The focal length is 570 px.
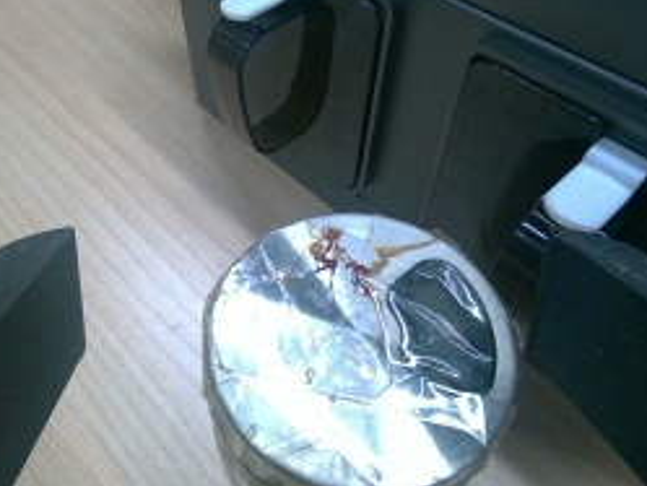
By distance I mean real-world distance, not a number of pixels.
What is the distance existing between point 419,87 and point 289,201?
90mm

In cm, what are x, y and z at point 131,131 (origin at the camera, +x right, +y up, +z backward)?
(-9.8, 5.7, -27.7)

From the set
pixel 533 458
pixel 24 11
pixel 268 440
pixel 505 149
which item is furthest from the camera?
pixel 24 11

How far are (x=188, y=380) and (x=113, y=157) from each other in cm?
12.5

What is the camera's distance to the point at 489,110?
0.531ft

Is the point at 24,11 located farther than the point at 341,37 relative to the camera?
Yes

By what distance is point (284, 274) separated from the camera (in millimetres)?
119

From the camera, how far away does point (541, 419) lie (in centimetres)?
22.4

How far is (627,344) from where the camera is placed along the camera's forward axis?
0.084 meters

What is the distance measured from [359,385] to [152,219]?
16.3 centimetres

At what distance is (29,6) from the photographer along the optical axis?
1.135 feet

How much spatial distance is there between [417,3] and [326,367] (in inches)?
4.35

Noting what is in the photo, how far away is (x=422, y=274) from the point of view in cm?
12.1

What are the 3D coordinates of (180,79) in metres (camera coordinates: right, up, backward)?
(-0.079, 0.091, -0.304)

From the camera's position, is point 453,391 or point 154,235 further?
point 154,235

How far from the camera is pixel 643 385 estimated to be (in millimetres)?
82

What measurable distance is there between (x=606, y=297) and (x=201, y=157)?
0.212m

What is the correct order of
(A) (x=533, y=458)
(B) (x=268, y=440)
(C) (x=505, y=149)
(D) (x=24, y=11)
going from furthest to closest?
(D) (x=24, y=11)
(A) (x=533, y=458)
(C) (x=505, y=149)
(B) (x=268, y=440)

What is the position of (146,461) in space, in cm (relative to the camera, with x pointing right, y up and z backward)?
(-5.8, -7.1, -18.1)

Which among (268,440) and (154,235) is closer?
(268,440)

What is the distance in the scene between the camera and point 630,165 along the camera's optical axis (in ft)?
0.448

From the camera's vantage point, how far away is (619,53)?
0.136m

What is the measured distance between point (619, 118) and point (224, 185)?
0.536ft
